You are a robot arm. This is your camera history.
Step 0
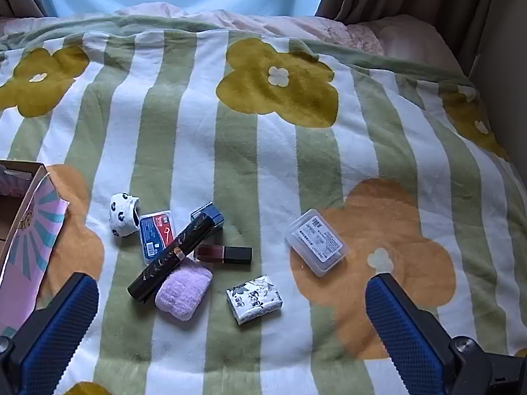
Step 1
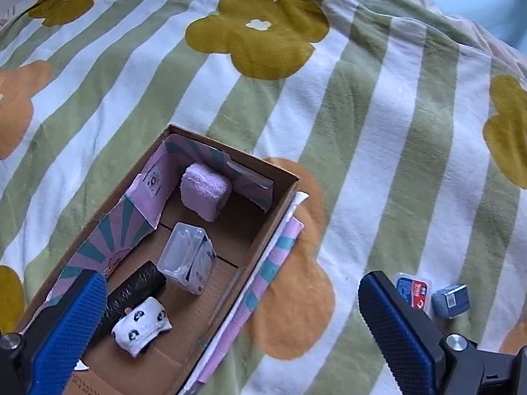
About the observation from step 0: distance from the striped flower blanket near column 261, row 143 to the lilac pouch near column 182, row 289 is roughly 26 centimeters
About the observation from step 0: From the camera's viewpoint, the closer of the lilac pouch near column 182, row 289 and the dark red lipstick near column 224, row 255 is the lilac pouch.
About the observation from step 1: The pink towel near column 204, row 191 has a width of 6 centimeters.
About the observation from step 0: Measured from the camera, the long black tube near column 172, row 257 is 38 centimeters away.
